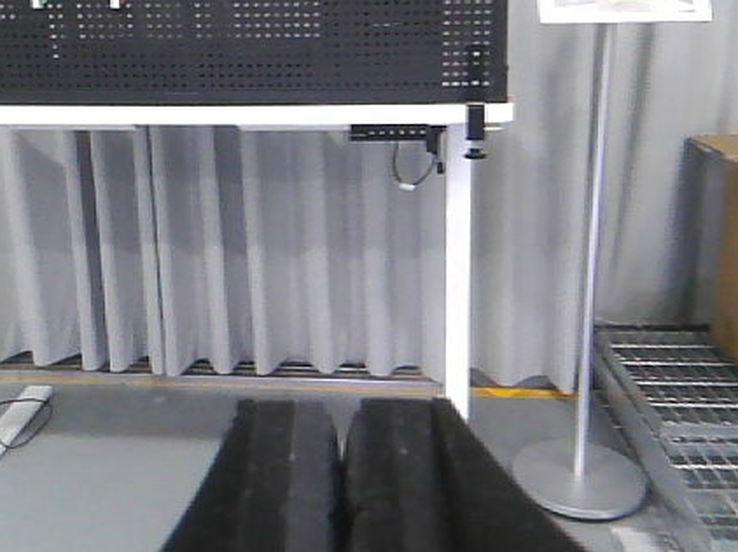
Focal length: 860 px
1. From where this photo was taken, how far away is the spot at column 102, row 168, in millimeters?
Around 2159 mm
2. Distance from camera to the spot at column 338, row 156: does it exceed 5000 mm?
No
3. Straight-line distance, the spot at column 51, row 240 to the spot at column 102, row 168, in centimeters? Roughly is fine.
Around 27 cm
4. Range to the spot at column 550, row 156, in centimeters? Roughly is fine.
Around 211 cm
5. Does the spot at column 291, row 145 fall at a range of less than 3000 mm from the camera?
Yes
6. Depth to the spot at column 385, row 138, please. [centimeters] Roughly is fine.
Around 139 cm
